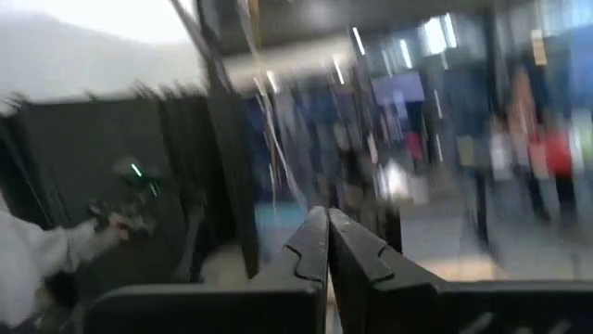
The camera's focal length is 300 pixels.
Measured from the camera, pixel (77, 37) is 2.15 m away.
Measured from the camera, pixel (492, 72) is 3.10 m away.
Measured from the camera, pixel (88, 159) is 1.96 m away.
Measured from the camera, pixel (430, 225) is 3.05 m away.
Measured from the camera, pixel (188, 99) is 2.86 m away.
